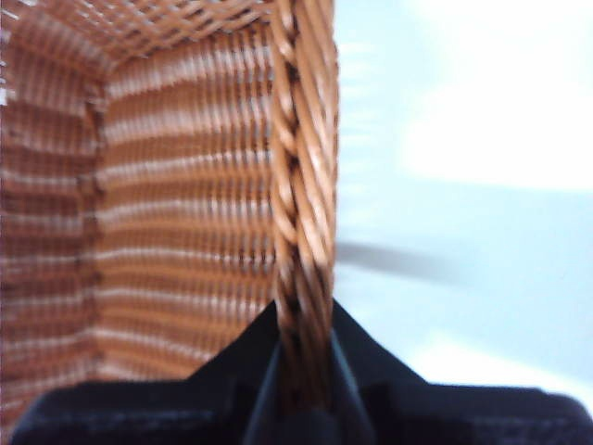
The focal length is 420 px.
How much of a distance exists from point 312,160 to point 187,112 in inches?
5.09

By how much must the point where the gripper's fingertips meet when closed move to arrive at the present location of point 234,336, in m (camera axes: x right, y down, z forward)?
(-0.032, 0.023, 0.067)

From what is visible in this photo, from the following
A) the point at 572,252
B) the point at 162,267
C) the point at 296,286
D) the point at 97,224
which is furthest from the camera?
the point at 97,224

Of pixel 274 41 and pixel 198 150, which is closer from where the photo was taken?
pixel 274 41

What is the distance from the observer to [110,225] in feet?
0.76

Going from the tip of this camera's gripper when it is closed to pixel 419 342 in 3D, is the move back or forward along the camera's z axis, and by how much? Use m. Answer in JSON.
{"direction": "forward", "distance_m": 0.053}

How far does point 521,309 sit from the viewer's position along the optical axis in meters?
0.16

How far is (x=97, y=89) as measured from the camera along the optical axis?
236 millimetres

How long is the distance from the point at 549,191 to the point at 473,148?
0.03 meters

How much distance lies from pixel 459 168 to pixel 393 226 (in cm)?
3.6

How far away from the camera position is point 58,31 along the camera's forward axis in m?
0.21

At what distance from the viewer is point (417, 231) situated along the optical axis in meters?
0.18

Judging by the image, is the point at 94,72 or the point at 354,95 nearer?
the point at 354,95

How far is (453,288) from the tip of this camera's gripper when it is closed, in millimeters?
77

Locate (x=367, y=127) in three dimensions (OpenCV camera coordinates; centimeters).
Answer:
(2.9, -4.2, 18.8)

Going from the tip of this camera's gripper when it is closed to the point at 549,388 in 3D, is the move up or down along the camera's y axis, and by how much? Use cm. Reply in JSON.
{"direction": "down", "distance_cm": 3.3}

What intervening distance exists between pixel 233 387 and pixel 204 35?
0.18m

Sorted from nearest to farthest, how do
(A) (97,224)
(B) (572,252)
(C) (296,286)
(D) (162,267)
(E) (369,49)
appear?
(C) (296,286) → (B) (572,252) → (E) (369,49) → (D) (162,267) → (A) (97,224)

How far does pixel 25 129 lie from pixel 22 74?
0.090 ft

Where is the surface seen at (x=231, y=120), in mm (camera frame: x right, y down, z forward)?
(-34, -47, 194)

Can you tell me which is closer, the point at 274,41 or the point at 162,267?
the point at 274,41

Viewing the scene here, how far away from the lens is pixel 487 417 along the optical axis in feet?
0.17

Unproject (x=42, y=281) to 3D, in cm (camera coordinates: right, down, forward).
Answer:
(-13.8, 3.2, 22.2)

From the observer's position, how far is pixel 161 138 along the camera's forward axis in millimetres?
214

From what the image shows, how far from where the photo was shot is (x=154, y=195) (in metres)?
0.22

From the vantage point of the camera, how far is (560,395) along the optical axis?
0.189 ft

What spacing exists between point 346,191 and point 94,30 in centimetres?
14.9
